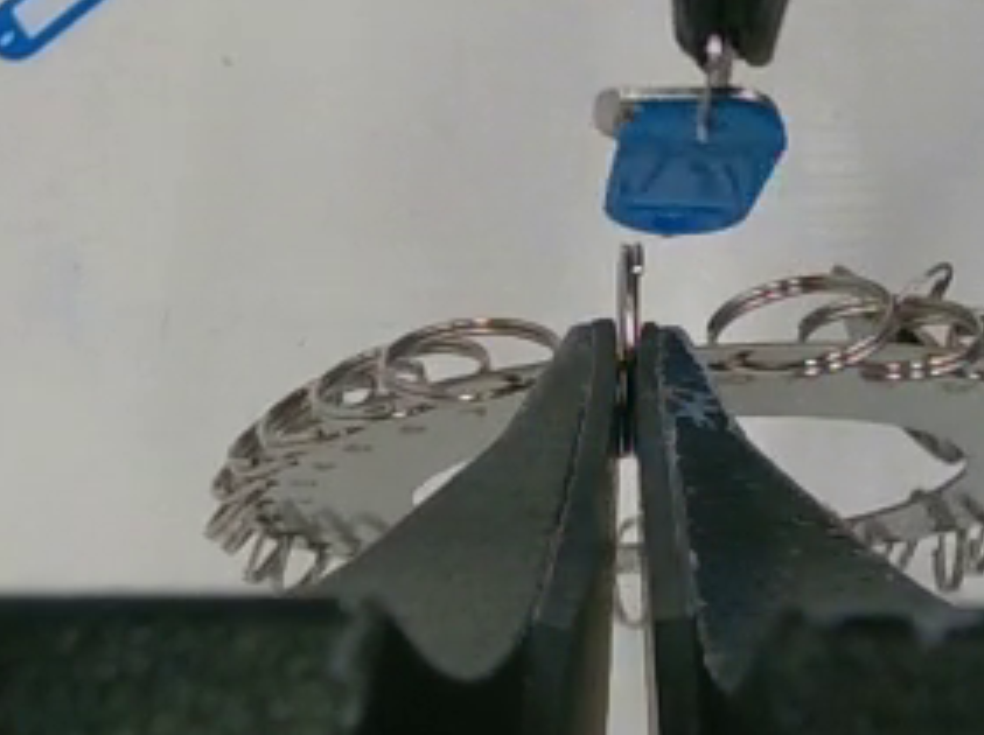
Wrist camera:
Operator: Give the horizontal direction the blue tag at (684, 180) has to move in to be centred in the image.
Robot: left
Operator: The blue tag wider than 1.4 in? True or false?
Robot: False
